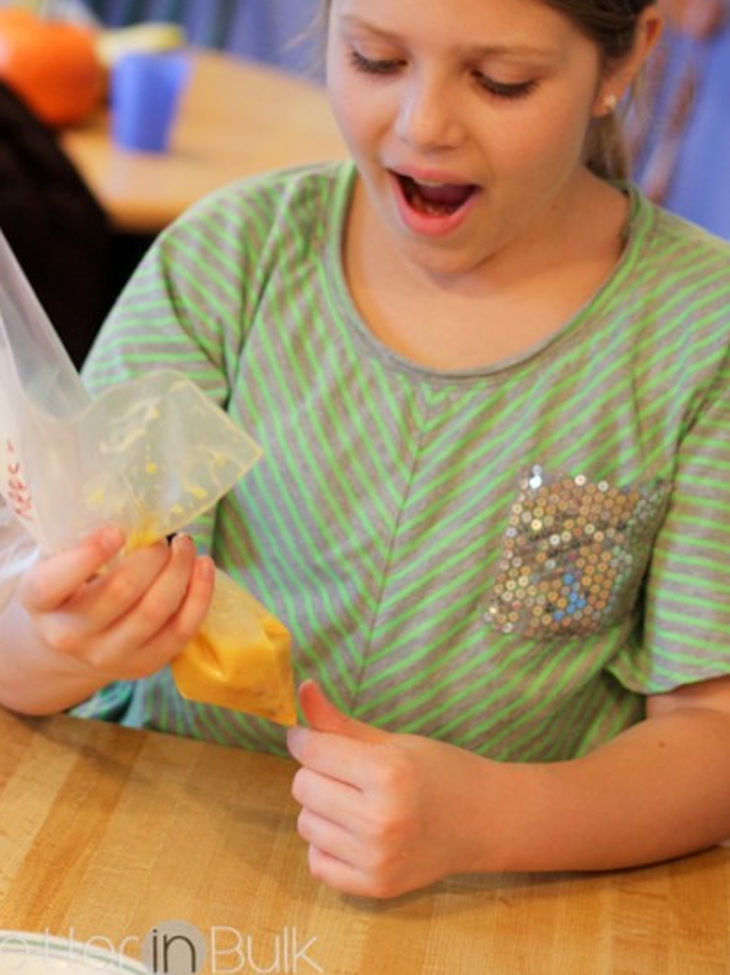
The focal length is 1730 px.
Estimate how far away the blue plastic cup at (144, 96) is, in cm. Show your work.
Edge pixels: (149, 53), (149, 154)
True span: about 12.7 cm
Span in the image = 154 - 53 = 101 px
Depth = focal length * true span / span in the image = 1730 * 12.7 / 101 = 217.5 cm
